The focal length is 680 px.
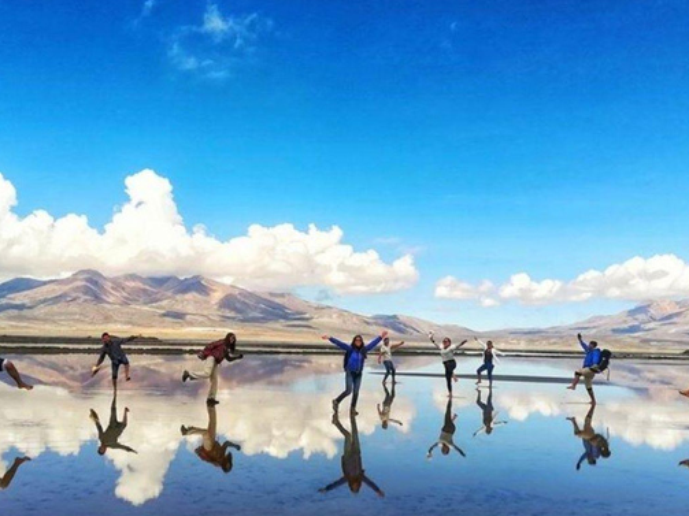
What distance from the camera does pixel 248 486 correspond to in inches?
435

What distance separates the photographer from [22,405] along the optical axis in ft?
65.7

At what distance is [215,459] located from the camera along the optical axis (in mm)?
13086

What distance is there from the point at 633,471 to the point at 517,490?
10.7 feet

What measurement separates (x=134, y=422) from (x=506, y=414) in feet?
38.6

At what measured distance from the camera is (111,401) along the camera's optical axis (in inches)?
842

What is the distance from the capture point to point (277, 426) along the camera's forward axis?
57.2ft

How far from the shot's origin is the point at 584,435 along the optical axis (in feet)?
57.6

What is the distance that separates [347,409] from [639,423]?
869cm

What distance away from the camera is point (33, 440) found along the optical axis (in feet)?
47.3

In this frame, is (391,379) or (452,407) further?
(391,379)

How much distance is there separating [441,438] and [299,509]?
760cm

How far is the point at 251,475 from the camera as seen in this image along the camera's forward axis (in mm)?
11854

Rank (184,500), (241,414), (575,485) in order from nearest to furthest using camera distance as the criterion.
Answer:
(184,500)
(575,485)
(241,414)

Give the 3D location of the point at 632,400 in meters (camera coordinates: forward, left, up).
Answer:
(27.47, -11.59, -5.77)

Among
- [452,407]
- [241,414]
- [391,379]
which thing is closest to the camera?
[241,414]

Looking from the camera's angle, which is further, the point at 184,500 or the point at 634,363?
the point at 634,363

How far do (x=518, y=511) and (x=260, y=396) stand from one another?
619 inches

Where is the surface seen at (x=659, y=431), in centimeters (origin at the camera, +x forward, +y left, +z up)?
(1851, -856, -475)

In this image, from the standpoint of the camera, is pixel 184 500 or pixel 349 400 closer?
pixel 184 500

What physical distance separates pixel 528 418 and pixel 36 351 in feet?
158

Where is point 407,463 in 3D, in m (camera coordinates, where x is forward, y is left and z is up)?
(13.46, -1.25, -4.10)

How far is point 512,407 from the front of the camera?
79.9 feet
